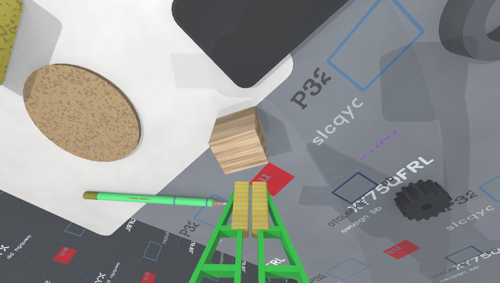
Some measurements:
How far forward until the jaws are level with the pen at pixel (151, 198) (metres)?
Roughly 0.067 m.
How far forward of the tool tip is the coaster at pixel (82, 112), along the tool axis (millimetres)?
About 81 mm, forward only.
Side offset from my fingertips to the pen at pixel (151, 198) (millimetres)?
It comes to 103 mm left.
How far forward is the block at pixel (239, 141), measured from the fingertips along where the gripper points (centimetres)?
Close to 4.6 cm.
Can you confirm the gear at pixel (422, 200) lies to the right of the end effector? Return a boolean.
True
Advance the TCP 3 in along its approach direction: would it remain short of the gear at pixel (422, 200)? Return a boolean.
False
